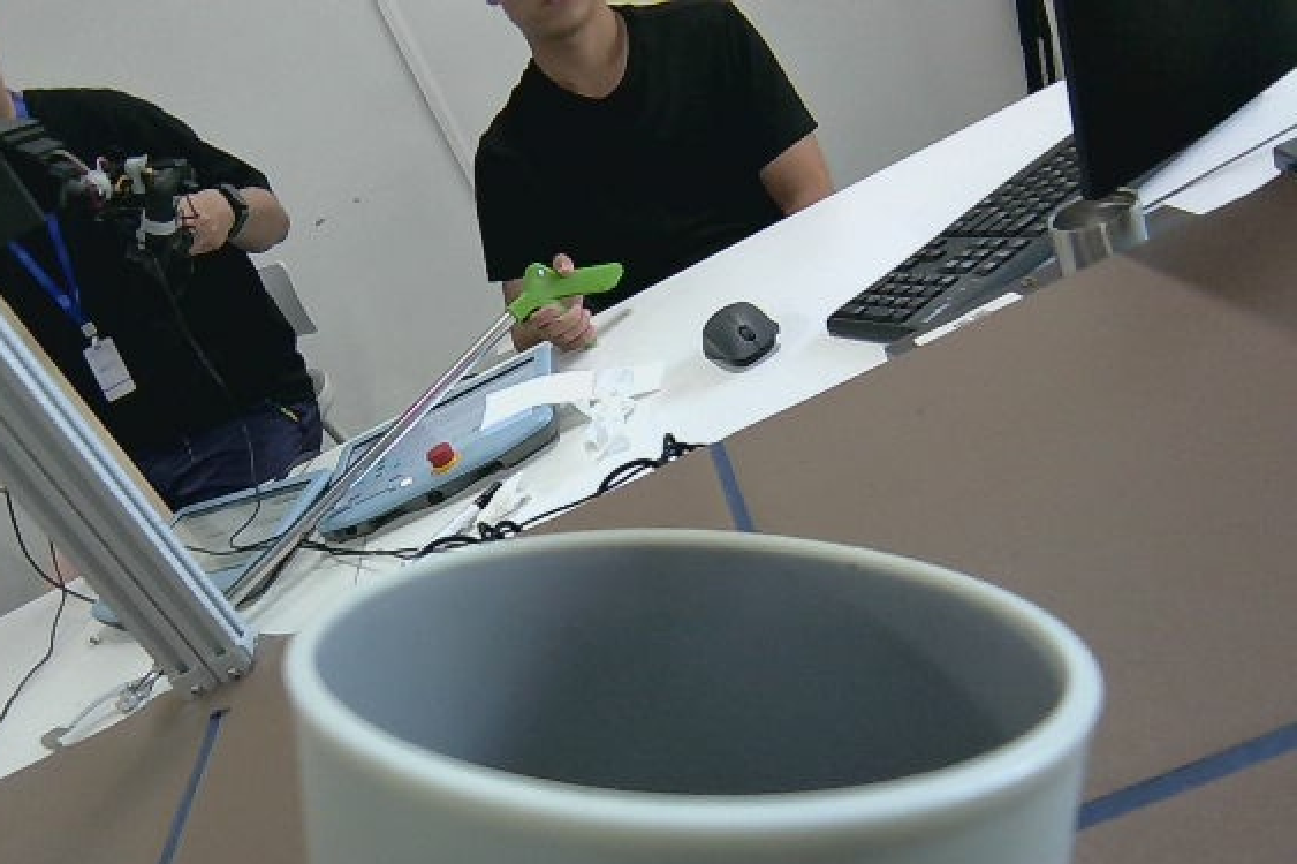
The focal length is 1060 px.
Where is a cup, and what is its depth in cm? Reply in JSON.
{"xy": [685, 816], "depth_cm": 9.0}
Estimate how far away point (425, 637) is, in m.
0.143
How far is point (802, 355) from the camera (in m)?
1.015
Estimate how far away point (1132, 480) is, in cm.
51.4
